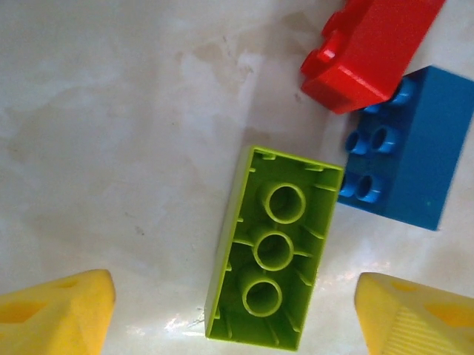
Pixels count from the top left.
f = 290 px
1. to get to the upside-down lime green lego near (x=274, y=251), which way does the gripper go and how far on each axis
Right 1.4 cm, up 0.5 cm and forward 1.1 cm
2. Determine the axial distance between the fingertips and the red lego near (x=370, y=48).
2.3 cm
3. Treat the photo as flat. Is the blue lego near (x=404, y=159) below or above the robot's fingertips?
Above
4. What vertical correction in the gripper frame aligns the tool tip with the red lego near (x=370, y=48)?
Up 6.9 cm
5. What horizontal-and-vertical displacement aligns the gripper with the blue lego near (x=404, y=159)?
Right 5.1 cm and up 3.9 cm
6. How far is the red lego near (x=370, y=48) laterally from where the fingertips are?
Right 3.9 cm
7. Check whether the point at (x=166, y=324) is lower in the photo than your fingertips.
Yes
